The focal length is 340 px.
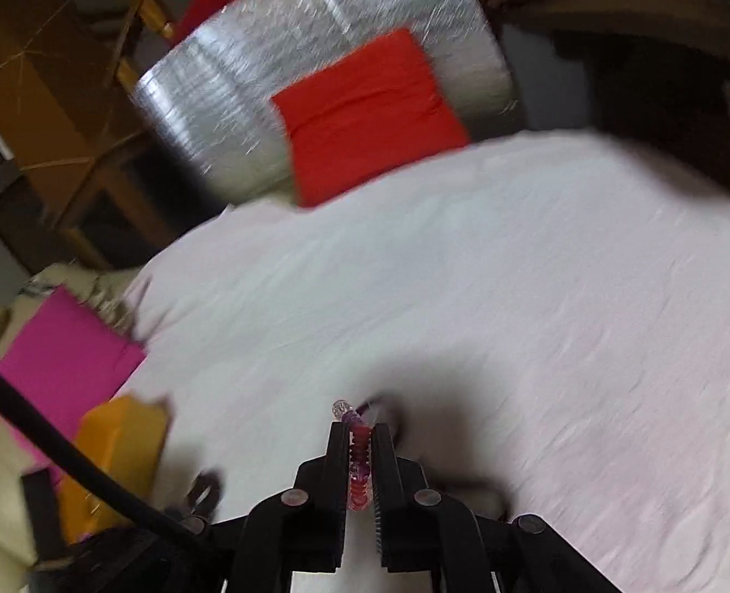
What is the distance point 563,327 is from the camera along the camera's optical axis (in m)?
0.220

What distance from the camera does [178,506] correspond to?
25.2 cm

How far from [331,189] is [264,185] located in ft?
1.343

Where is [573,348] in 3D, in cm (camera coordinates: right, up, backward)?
(14.8, -3.2, -20.5)

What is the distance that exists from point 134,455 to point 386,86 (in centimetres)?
81.3

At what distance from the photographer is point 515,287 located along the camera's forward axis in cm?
26.6

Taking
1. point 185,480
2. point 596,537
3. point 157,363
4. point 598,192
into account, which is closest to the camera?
point 596,537

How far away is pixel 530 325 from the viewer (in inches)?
9.25

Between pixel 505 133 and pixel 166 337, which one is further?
pixel 505 133

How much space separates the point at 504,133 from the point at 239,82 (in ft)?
2.403

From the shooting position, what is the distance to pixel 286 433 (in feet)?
0.860

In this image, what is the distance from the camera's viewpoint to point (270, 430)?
27.4 cm

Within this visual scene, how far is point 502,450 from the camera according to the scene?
180 millimetres

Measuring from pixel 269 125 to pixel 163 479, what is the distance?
2.989 ft

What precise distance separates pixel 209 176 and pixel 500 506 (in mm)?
1144

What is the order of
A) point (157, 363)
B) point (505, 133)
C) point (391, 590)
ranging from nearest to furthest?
point (391, 590), point (157, 363), point (505, 133)

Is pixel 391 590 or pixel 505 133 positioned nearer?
pixel 391 590

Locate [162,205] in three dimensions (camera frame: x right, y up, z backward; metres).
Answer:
(-0.630, 0.309, -0.909)

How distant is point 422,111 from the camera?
64.0cm

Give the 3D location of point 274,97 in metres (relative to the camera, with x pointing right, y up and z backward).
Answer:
(-0.235, 0.548, -0.777)

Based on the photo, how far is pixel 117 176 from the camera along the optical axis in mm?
761

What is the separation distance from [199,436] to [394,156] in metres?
0.615

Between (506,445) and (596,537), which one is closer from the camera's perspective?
(596,537)
